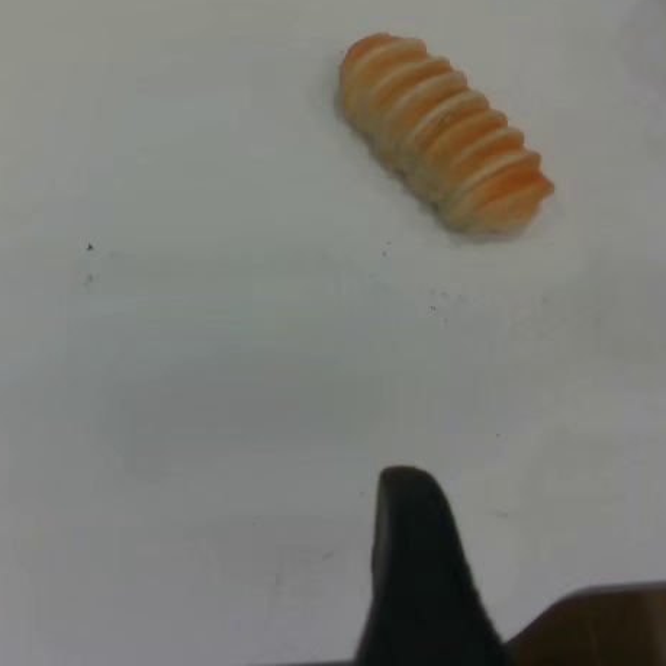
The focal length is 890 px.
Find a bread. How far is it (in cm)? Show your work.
Location: (434, 129)
Edge pixels: (351, 47), (527, 222)
Span in pixels = sqrt((527 - 351)^2 + (222 - 47)^2) = 248 px
True span ≈ 14.7 cm
Depth = focal length * true span / span in pixels = 890 * 14.7 / 248 = 52.8 cm
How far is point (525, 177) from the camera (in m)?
0.47
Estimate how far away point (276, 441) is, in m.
0.45
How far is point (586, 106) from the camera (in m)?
0.54
